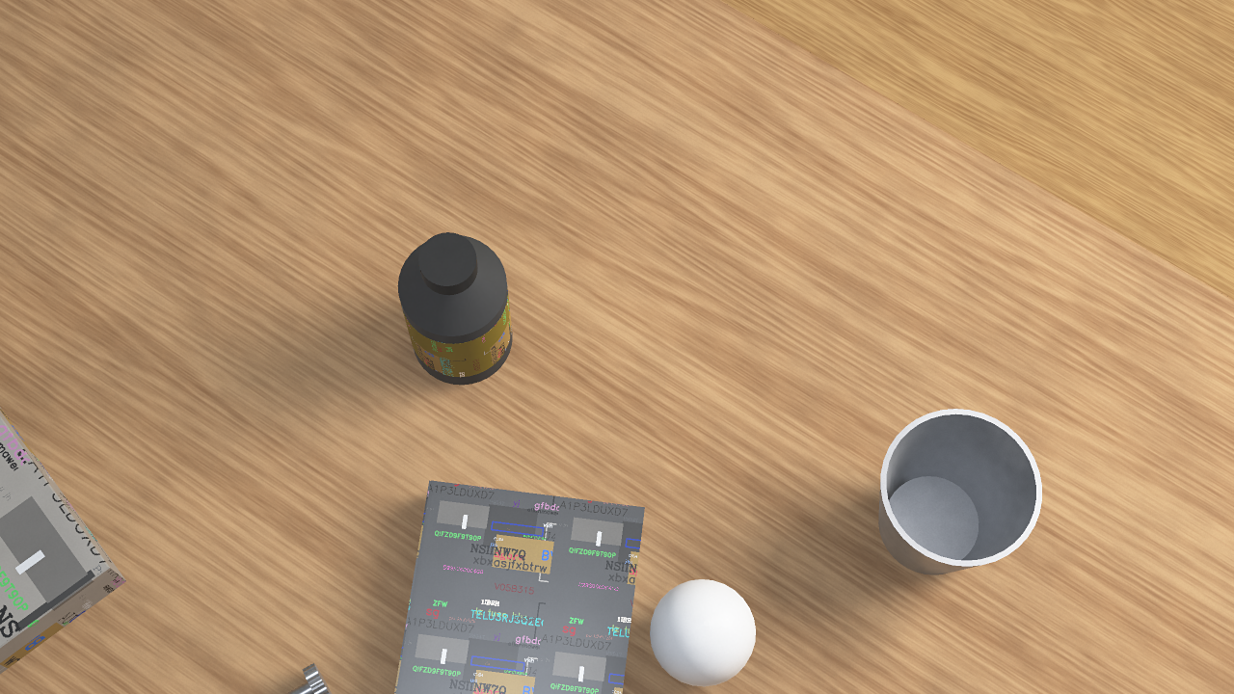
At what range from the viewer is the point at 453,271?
898mm

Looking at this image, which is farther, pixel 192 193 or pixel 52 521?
pixel 192 193

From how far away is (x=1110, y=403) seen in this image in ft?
3.314

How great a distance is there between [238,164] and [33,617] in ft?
0.968

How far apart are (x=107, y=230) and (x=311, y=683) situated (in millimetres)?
304

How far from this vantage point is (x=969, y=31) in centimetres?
210.3

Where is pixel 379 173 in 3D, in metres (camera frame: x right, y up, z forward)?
(-0.143, 0.104, 1.048)

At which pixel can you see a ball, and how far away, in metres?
(702, 632), 0.905 metres

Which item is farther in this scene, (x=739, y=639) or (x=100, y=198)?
(x=100, y=198)

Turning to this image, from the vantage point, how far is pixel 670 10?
1089mm

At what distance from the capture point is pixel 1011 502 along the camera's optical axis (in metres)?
0.937

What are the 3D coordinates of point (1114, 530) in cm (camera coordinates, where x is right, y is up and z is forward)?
(28.2, -10.4, 98.6)

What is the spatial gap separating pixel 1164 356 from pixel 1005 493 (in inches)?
6.02

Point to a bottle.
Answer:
(456, 308)

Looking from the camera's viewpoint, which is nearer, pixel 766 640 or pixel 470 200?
pixel 766 640

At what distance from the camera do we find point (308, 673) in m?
0.929

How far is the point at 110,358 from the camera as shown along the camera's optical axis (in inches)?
39.62

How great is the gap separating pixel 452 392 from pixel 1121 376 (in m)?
0.390

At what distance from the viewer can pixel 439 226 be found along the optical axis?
1038 mm
